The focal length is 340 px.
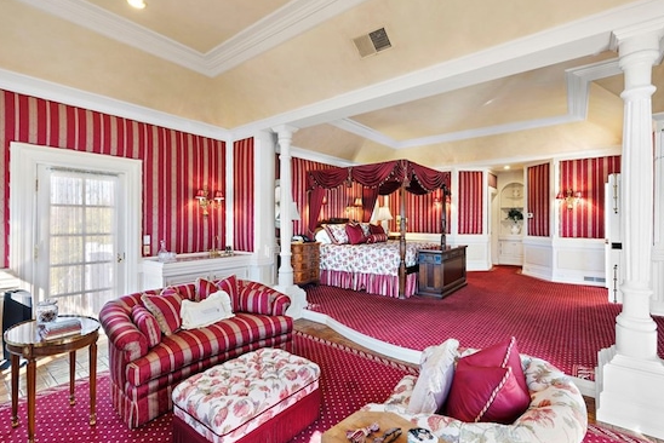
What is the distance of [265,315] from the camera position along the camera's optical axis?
3.36 metres

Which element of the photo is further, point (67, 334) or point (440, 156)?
point (440, 156)

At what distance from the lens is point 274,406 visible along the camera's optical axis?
6.66ft

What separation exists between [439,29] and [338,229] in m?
4.47

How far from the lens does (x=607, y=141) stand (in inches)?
256

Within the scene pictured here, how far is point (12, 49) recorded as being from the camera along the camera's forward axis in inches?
132

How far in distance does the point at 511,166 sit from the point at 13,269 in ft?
31.4

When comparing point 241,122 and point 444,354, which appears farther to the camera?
point 241,122

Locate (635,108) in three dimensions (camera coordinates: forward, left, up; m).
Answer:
(2.37, -2.20, 0.82)

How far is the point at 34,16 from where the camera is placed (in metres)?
3.22

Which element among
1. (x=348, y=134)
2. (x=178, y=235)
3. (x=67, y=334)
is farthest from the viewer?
(x=348, y=134)

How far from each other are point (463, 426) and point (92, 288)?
455cm

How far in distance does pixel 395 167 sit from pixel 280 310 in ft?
9.97

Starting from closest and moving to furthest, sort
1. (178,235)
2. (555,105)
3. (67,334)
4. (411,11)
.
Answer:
1. (67,334)
2. (411,11)
3. (178,235)
4. (555,105)

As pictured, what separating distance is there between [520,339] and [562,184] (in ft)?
16.5

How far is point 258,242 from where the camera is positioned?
5.18 meters

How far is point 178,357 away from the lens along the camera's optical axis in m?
2.54

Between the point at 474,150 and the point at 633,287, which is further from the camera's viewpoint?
the point at 474,150

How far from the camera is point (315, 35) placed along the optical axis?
351 cm

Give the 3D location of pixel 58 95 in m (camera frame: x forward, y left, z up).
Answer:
(3.86, 3.05, 1.42)

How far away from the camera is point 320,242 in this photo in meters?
6.91

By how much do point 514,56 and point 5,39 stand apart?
467cm

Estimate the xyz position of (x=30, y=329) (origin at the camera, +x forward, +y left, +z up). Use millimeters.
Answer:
(2317, 2016, -727)
